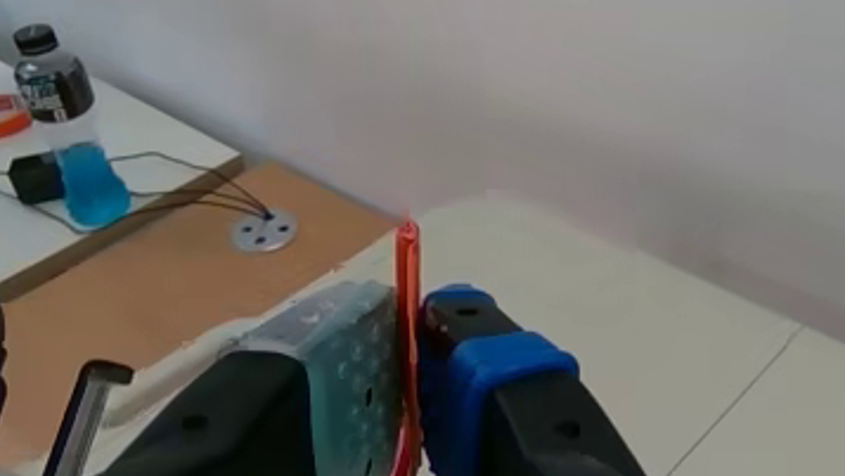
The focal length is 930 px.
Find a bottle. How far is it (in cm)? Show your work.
Position in the image: (55, 91)
Edge pixels: (31, 27), (110, 224)
Apparent span = √((110 − 31)² + (224 − 27)²) = 212 px
Physical span ≈ 22.9 cm
Distance from the camera = focal length × physical span ÷ apparent span = 930 × 22.9 ÷ 212 = 100.5 cm
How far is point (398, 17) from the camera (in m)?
0.860
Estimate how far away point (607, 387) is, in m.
0.537
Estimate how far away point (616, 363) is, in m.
0.550
